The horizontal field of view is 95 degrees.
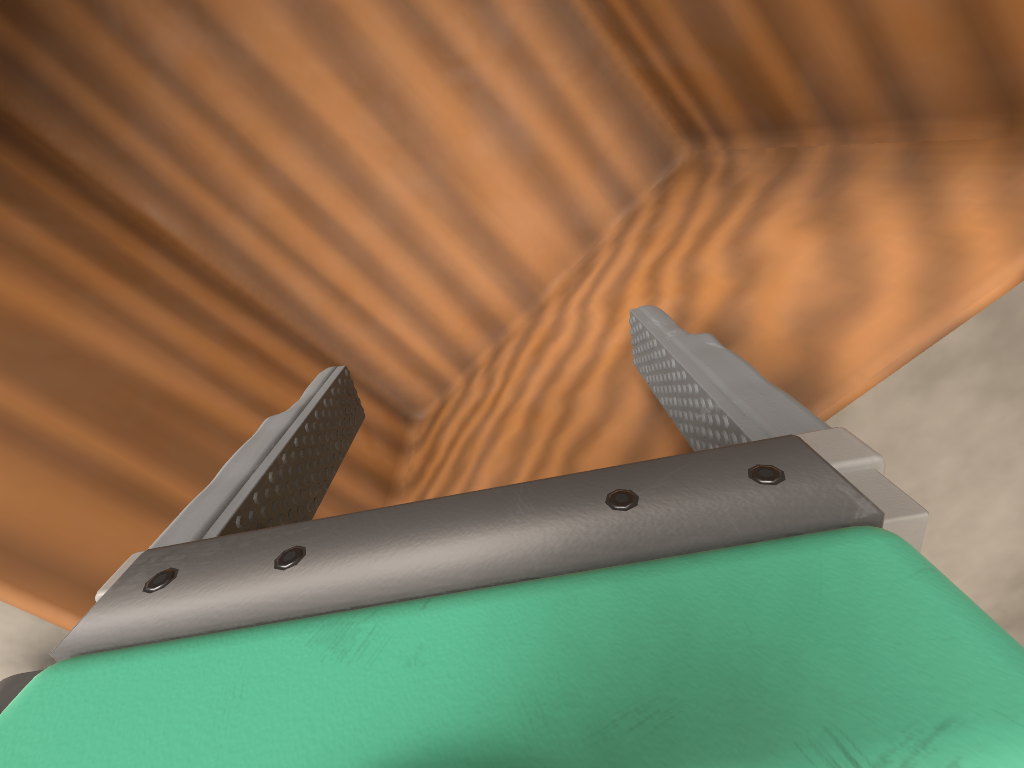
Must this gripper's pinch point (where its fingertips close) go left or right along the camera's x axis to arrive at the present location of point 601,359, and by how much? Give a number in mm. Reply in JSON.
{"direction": "right", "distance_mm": 51}

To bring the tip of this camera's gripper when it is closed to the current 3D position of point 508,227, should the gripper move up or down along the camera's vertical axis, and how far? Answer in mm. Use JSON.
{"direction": "up", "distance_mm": 94}

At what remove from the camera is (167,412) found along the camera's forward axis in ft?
0.730

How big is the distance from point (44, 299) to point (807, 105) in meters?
0.339

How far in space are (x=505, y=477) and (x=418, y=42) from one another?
9.57 inches

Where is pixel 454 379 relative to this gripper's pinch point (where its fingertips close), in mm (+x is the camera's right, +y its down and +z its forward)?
(-35, 4, 164)

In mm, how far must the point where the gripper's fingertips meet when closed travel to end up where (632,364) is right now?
62

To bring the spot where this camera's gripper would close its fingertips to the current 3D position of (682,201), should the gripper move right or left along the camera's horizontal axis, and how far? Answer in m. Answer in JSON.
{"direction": "right", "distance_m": 0.103}

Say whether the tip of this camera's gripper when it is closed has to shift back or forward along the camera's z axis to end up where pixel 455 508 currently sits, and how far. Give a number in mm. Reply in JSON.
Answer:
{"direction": "back", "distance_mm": 112}

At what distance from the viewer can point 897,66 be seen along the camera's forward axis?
0.463ft

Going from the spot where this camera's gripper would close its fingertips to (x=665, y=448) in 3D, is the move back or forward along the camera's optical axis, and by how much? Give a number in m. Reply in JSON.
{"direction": "back", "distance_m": 0.027}

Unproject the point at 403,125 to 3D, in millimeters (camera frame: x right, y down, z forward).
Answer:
(-65, -154, 278)

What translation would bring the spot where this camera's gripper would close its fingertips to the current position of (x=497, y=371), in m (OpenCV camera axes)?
(-0.002, -0.001, 0.126)

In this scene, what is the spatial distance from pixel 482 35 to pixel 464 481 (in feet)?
0.810

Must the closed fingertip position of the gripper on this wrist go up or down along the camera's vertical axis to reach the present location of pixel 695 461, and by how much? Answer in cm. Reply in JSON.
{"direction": "down", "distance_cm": 2.0}

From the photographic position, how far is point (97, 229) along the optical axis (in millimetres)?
261

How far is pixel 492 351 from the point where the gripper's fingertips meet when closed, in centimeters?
15.3

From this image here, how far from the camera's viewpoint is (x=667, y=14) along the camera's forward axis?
20.7 cm

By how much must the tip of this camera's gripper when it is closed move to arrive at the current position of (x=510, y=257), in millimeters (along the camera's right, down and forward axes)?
(7, -77, 127)

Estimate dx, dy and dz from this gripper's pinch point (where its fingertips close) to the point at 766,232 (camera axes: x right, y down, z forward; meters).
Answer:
(0.110, -0.053, 0.002)
